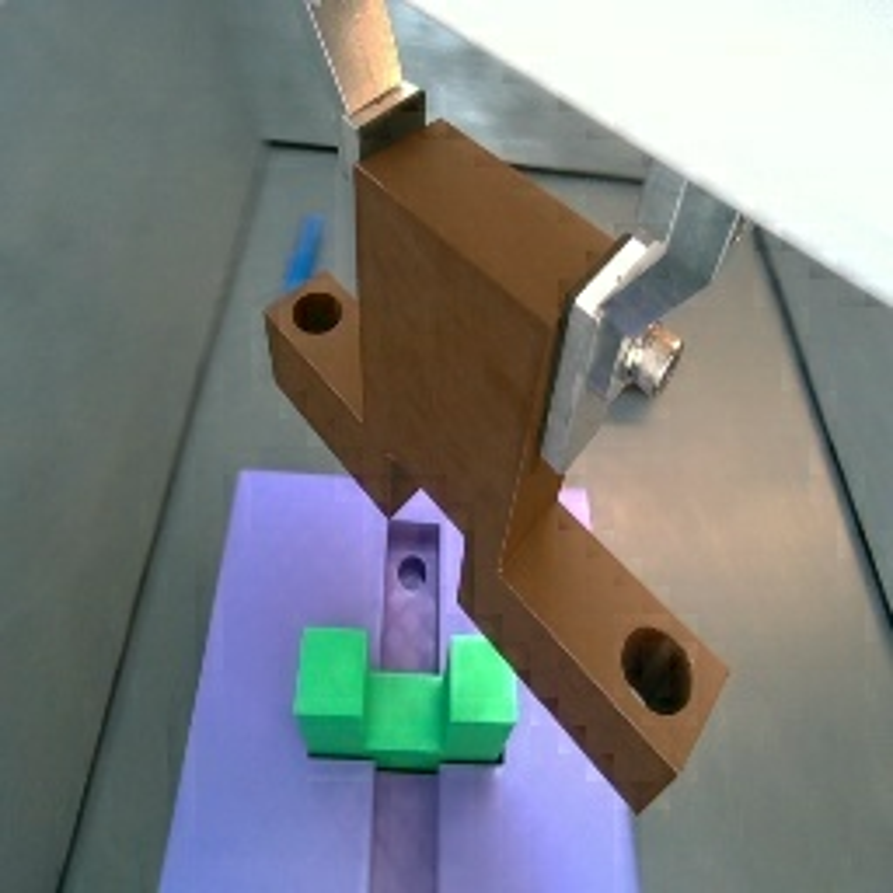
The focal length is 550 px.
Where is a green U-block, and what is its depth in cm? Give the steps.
Location: (343, 709)
Edge pixels: (294, 694), (517, 707)
Size in pixels = √((517 − 294)² + (707 − 694)²) = 223 px
Physical size ≈ 10.1 cm
Depth = focal length × physical size / size in pixels = 550 × 10.1 / 223 = 24.9 cm
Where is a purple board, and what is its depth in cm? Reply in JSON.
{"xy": [252, 814], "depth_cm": 27.0}
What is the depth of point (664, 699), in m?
0.174
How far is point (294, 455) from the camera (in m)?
0.429
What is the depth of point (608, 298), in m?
0.110
